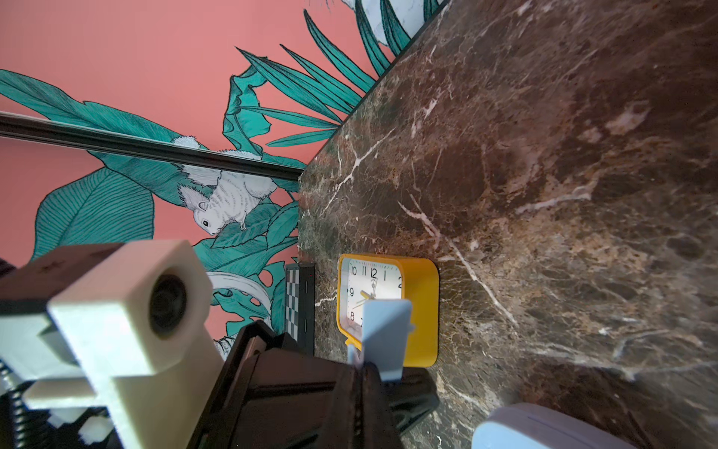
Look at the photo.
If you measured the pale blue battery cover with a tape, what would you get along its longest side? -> 3.2 cm
